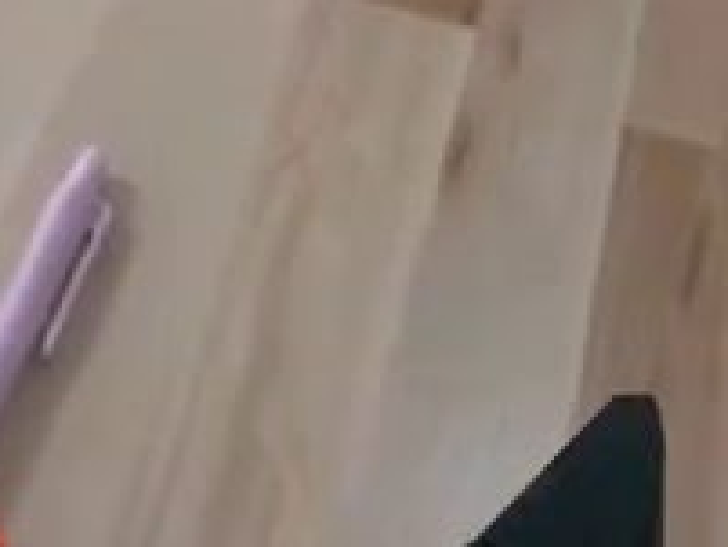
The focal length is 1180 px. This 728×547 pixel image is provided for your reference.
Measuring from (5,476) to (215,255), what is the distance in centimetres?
6.5

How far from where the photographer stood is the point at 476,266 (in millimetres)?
287

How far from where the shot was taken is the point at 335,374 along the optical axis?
0.271m

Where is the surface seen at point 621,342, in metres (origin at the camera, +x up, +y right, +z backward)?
(-0.017, 0.063, -0.280)

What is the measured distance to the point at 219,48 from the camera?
313 millimetres

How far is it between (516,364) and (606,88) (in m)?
0.091

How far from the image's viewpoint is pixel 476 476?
26.1 cm

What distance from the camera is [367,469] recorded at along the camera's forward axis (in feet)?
0.852

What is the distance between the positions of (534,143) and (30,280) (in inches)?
4.92

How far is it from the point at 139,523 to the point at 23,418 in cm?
3.3

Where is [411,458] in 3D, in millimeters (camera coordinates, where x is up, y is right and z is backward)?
(-40, 11, -262)

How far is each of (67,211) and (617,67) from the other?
0.149 meters

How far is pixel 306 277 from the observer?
0.282m

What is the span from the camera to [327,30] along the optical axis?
320 mm

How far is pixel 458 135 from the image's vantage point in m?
0.306

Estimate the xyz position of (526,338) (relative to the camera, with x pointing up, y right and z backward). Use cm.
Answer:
(-1.6, 3.9, -27.8)

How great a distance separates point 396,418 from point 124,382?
0.189ft

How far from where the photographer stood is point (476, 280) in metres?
0.285
